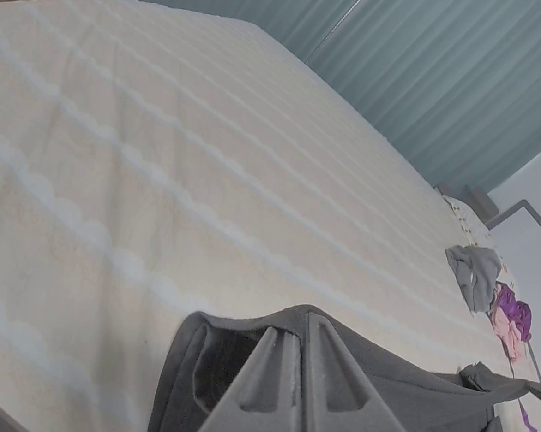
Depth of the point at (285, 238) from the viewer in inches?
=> 9.9 inches
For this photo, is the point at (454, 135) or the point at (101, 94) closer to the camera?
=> The point at (101, 94)
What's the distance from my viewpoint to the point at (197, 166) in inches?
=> 9.2 inches
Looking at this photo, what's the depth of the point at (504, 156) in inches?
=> 48.1 inches
